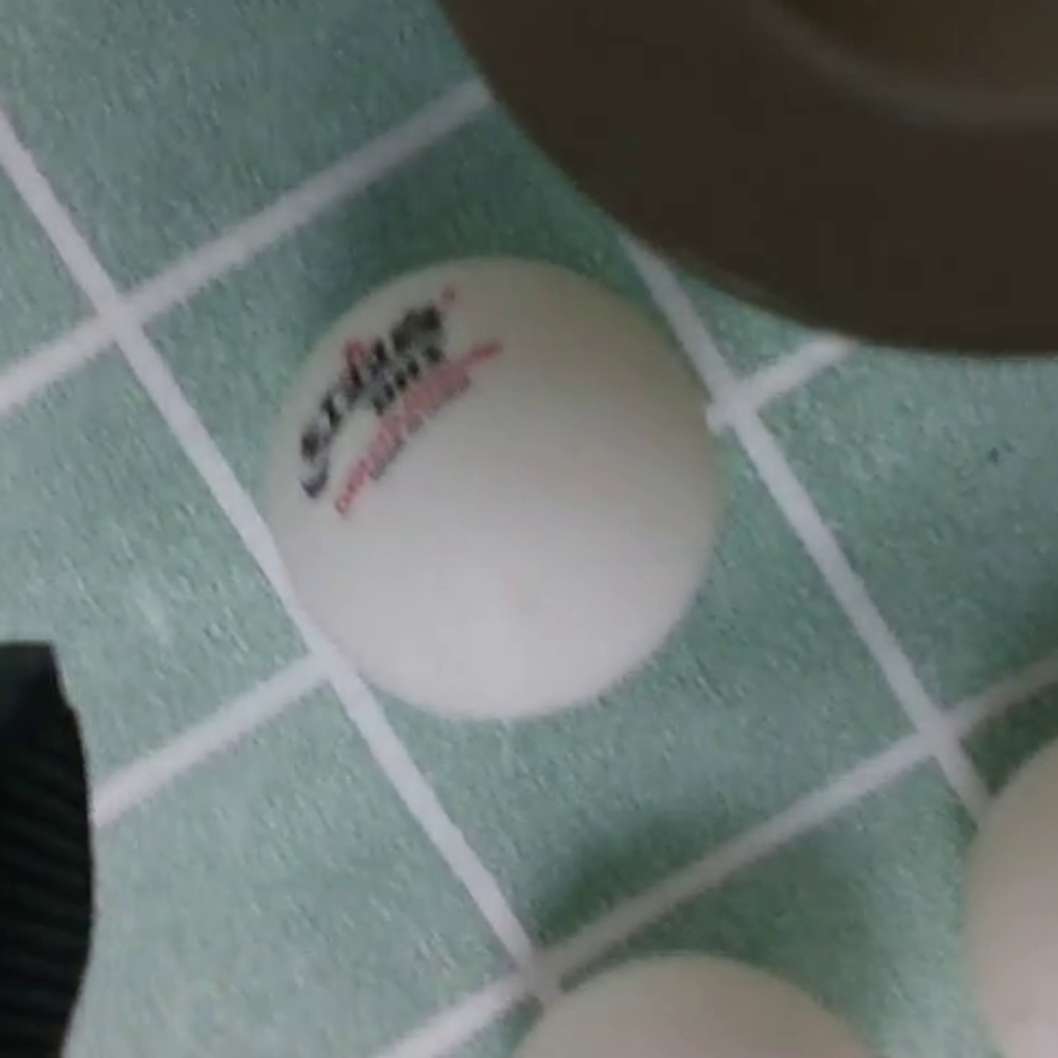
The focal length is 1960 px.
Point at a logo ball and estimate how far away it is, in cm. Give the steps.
Pixel: (496, 485)
Edges: (313, 353), (676, 625)
Apparent size = sqrt((676 - 313)**2 + (625 - 353)**2) = 454 px
Actual size ~ 3.9 cm
Depth = focal length * actual size / apparent size = 1960 * 3.9 / 454 = 16.8 cm
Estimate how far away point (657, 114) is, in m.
0.10
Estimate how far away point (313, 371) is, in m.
0.17
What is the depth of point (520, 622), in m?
0.16
